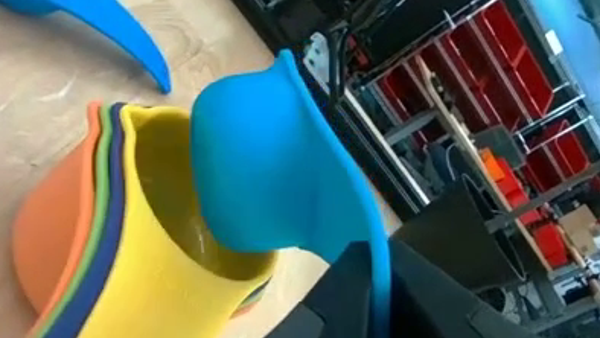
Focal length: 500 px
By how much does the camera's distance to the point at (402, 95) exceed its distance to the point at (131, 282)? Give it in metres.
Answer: In this image, the point at (402, 95) is behind the point at (131, 282) by roughly 3.516 meters.
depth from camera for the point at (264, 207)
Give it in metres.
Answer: Relative to the camera, the point at (264, 207) sits at a depth of 0.131 meters.
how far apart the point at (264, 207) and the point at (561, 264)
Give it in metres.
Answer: The real-world distance between the point at (264, 207) and the point at (561, 264) is approximately 3.599 meters.
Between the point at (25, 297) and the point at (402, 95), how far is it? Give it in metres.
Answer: As the crow flies, the point at (402, 95) to the point at (25, 297) is 3.629 meters.
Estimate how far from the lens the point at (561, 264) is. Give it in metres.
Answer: From the viewpoint of this photo, the point at (561, 264) is 3.206 meters away.
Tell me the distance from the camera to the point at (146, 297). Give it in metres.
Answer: The z-distance from the camera to the point at (146, 297) is 0.127 meters.
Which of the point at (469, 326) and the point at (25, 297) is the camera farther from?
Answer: Of the point at (469, 326) and the point at (25, 297), the one sitting further away is the point at (25, 297).
